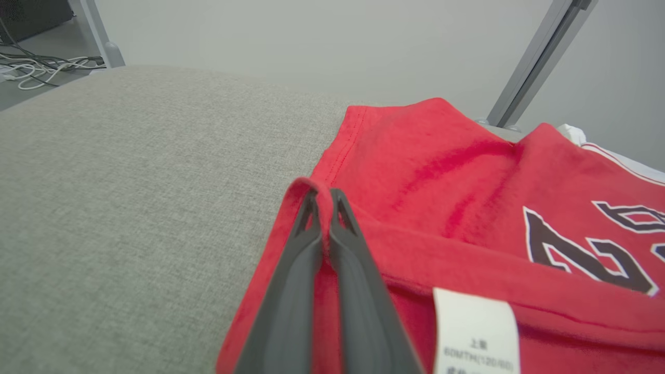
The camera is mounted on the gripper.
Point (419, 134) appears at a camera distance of 7.8 inches.
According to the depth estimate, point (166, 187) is 6.2 inches from the camera.
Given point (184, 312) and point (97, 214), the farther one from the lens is point (97, 214).
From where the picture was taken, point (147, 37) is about 24.8 inches away.
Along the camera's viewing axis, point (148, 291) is 4.4 inches out.
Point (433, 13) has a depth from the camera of 17.8 inches.
